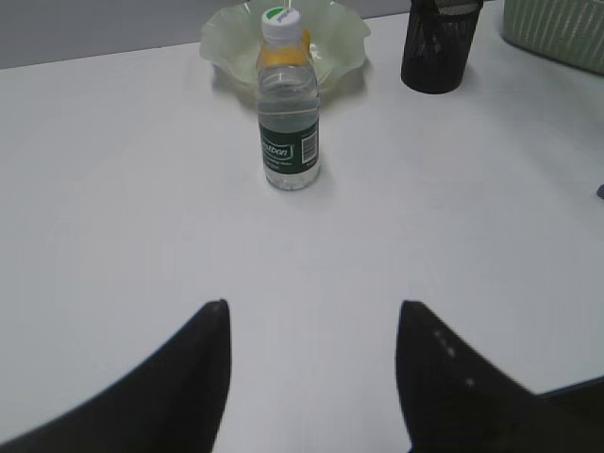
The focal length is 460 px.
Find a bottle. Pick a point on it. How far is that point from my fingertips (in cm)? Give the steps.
Where the fingertips would meet: at (310, 332), depth ~ 12.0 cm
Bottle: at (288, 90), depth ~ 39.6 cm
Forward = object depth - fingertip depth = 39.6 - 12.0 = 27.6 cm
Right of the fingertips ~ -1.4 cm
Down from the fingertips ~ -13.4 cm
Distance = sqrt(forward**2 + right**2 + down**2) = sqrt(27.6**2 + (-1.4)**2 + (-13.4)**2) = 30.7 cm
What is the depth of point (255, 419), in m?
0.331
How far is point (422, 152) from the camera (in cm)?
51.3
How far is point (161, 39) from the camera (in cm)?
66.0
